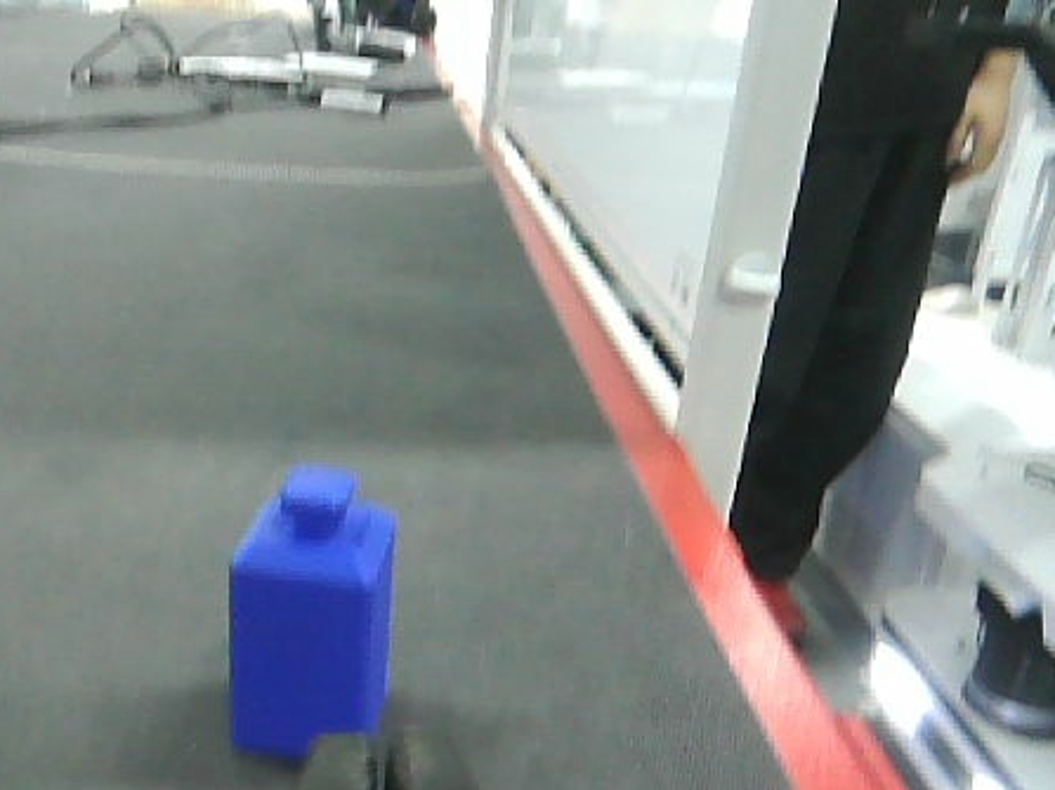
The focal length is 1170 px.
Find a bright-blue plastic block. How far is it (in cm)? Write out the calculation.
Location: (315, 564)
Endpoints: (302, 758), (317, 469)
Size in pixels = sqrt((317 - 302)^2 + (758 - 469)^2) = 289 px
Real size: about 9.4 cm
Distance from the camera = focal length * real size / size in pixels = 1170 * 9.4 / 289 = 38.1 cm
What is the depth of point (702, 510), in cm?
56.8
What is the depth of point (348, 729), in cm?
36.7
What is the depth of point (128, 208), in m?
1.089
